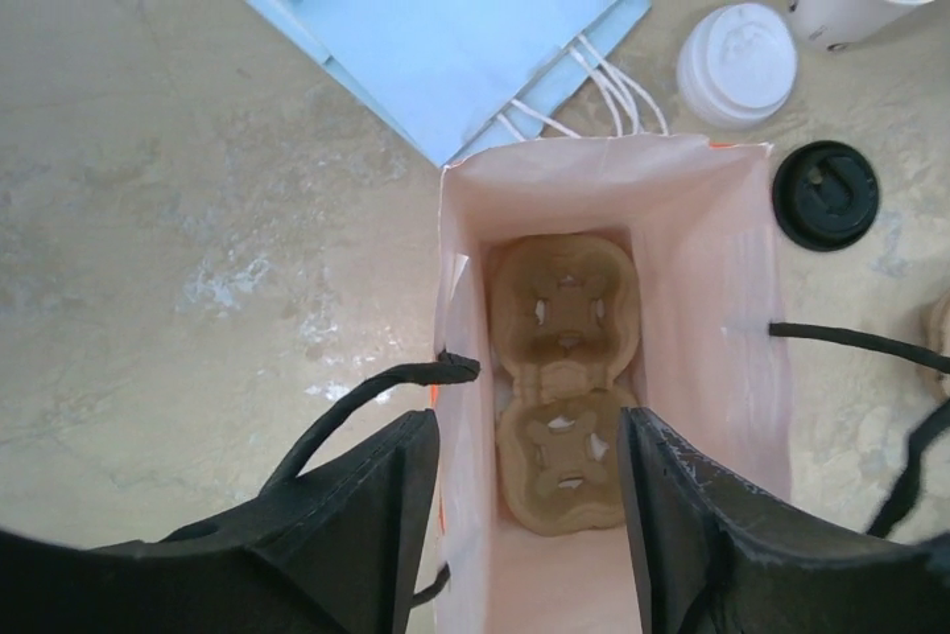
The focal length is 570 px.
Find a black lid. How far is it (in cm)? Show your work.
Pixel: (825, 184)
Opposite edges: (826, 141), (826, 250)
Apparent size = 250 - 141 = 109 px
Actual size ~ 8.5 cm
Depth = focal length * actual size / apparent size = 570 * 8.5 / 109 = 44.4 cm
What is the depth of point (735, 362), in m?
0.234
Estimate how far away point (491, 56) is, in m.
0.425
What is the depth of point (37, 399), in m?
0.430
